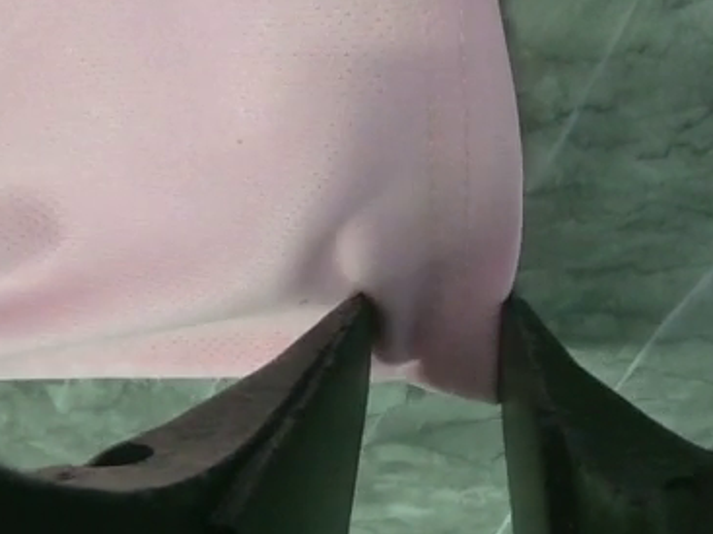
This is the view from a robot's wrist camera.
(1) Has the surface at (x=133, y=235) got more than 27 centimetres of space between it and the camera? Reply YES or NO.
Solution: NO
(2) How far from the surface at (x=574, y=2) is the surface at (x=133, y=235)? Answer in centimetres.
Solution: 8.5 centimetres
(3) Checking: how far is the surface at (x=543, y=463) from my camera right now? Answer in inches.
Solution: 2.8 inches
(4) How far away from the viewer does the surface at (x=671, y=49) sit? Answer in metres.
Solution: 0.113 metres
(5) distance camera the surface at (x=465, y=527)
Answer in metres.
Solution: 0.189 metres
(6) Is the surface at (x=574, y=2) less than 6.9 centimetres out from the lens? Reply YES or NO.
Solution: NO
